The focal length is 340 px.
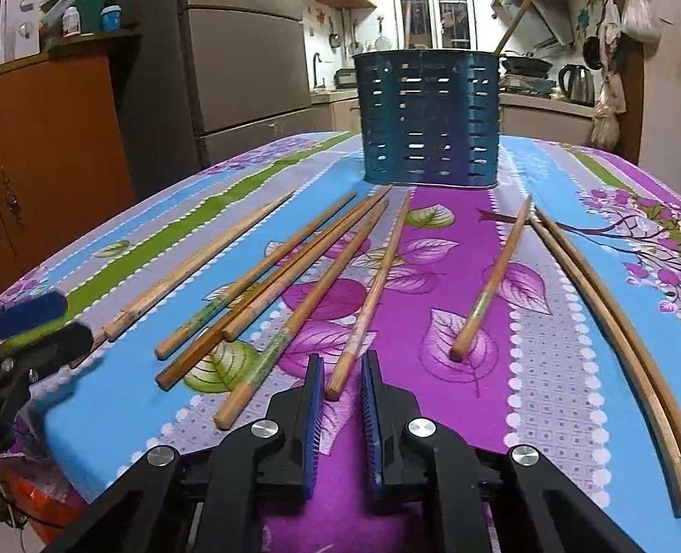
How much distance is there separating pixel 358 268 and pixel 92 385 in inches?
6.49

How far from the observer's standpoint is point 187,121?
75.5 cm

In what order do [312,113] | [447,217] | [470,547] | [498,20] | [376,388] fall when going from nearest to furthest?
[470,547]
[376,388]
[447,217]
[312,113]
[498,20]

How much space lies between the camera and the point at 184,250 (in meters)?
0.26

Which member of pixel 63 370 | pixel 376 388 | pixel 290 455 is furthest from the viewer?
pixel 63 370

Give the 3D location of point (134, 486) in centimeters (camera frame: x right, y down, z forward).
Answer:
(-4.3, 4.4, 5.2)

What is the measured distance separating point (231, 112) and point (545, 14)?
6.268 ft

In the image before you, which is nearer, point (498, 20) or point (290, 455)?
point (290, 455)

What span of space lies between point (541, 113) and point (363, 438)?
1609mm

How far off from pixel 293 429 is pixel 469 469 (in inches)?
1.76

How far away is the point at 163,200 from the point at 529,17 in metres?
2.54

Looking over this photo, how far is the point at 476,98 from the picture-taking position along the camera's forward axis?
0.28 meters

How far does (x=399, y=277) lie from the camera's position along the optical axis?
19.3 cm

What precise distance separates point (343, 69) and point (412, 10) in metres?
1.04

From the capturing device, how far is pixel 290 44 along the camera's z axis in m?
0.97

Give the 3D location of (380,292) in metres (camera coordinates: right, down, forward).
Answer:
(0.021, 0.008, 0.181)

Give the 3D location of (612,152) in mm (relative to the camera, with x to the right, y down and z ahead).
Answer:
(1121, -506, 1013)

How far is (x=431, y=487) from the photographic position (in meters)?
0.06

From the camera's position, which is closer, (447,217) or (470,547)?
(470,547)

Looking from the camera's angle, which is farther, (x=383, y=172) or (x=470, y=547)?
(x=383, y=172)

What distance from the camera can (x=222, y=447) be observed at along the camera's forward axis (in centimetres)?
6.9

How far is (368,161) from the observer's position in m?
0.36

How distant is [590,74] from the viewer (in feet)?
3.56
